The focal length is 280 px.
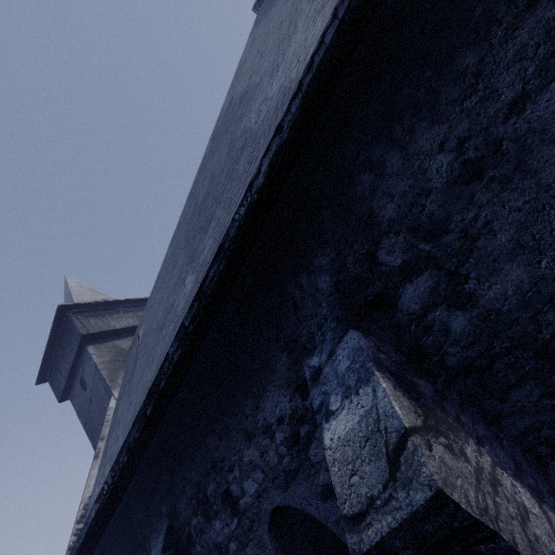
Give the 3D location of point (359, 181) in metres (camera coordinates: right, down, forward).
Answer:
(0.72, -0.84, 2.43)

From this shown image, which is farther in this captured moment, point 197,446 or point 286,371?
point 197,446

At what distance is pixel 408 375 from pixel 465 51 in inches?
93.3

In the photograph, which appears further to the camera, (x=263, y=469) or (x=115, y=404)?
(x=115, y=404)

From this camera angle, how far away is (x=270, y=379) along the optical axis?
3.04m

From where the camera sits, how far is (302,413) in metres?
2.84

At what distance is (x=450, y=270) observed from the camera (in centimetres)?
210

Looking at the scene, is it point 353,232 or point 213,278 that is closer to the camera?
point 353,232

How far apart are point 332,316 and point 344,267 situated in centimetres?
46

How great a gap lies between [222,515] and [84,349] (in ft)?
32.8

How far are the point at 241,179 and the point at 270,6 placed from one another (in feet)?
17.7

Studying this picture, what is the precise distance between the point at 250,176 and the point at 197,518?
15.0 feet

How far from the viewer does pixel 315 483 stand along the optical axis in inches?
110

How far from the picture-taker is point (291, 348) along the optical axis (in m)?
2.87

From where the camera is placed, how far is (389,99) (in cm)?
228

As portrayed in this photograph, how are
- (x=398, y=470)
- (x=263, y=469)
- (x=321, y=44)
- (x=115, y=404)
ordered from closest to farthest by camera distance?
(x=398, y=470), (x=321, y=44), (x=263, y=469), (x=115, y=404)

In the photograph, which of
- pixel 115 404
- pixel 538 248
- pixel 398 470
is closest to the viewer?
pixel 398 470

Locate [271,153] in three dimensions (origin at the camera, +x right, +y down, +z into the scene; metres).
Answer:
(-0.05, -1.06, 2.36)

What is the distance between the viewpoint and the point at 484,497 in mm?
1301

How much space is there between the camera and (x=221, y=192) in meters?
4.57

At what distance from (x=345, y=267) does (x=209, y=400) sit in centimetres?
246

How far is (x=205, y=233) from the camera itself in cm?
470

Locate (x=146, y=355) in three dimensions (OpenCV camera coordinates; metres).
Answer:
(-3.07, 1.81, 6.49)
